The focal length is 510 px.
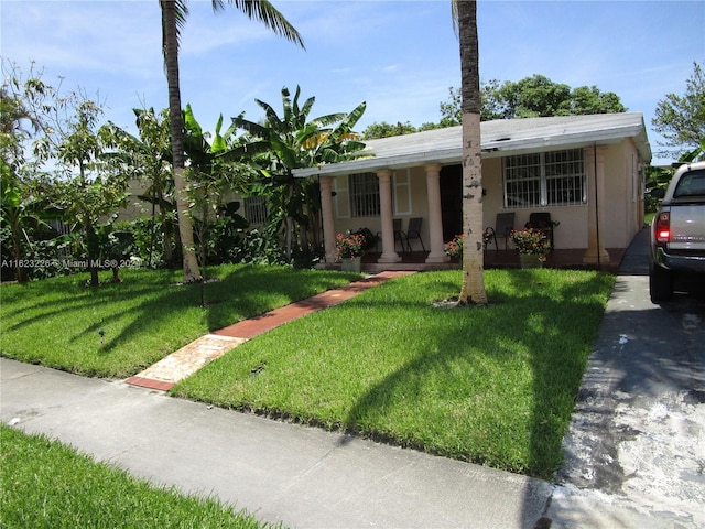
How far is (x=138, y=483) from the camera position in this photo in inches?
144

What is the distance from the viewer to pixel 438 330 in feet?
20.1

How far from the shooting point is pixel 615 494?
3236 mm

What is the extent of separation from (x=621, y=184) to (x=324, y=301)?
24.1 feet

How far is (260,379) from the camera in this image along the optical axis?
5.49 meters

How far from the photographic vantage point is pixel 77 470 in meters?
3.85

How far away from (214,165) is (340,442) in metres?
8.89

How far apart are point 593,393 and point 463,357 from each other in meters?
1.23

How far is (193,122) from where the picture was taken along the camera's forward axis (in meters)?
13.4

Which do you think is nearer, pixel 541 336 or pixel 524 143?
pixel 541 336

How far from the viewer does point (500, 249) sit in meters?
12.6

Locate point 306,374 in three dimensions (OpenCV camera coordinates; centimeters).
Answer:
(-49, 116, 540)

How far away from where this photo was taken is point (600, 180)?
966 centimetres

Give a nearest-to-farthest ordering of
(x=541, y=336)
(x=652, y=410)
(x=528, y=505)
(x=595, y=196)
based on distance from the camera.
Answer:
(x=528, y=505) < (x=652, y=410) < (x=541, y=336) < (x=595, y=196)

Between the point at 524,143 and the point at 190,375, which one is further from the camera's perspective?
the point at 524,143

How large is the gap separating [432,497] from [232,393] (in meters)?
2.65

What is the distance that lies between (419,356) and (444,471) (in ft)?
5.91

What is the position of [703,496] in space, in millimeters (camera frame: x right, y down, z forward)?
(2163, 1430, 3135)

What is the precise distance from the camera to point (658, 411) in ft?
13.6

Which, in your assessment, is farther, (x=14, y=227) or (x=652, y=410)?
(x=14, y=227)

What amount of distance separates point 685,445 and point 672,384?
41.1 inches

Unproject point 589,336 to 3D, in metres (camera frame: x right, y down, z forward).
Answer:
(2.71, 0.82, 5.80)

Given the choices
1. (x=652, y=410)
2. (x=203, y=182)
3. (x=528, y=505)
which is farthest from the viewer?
(x=203, y=182)
